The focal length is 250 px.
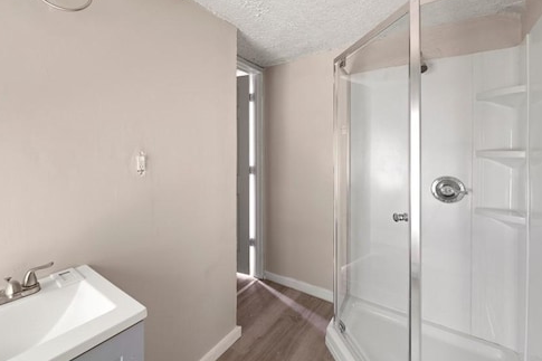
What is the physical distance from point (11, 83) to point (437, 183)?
2.30m

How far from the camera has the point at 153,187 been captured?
1216mm

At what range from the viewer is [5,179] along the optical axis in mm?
748

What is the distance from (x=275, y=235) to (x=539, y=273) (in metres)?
1.81

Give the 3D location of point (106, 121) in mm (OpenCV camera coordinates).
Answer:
(-705, -255, 993)

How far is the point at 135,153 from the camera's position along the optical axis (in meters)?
1.12

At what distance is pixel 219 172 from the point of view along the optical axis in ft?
5.34

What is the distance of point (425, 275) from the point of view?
1.95m

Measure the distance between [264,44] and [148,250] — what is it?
1.76 m

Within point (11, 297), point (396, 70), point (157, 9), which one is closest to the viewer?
point (11, 297)

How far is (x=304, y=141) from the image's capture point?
8.03 feet

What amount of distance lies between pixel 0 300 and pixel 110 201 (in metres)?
0.44

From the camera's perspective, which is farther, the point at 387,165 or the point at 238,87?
the point at 238,87

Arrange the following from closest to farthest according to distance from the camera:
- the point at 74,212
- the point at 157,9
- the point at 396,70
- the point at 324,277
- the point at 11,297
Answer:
the point at 11,297 → the point at 74,212 → the point at 157,9 → the point at 396,70 → the point at 324,277

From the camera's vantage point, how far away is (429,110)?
6.01 ft

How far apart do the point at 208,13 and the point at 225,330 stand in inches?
81.6

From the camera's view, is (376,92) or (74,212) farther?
(376,92)

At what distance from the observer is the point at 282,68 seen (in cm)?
249

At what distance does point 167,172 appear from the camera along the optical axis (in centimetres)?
128

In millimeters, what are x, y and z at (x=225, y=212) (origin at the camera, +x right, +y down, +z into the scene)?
(-322, 208, 1698)

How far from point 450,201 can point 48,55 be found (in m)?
2.31

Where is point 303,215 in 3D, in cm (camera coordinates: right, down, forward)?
(29, 32, 253)

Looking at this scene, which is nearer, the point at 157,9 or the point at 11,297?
the point at 11,297
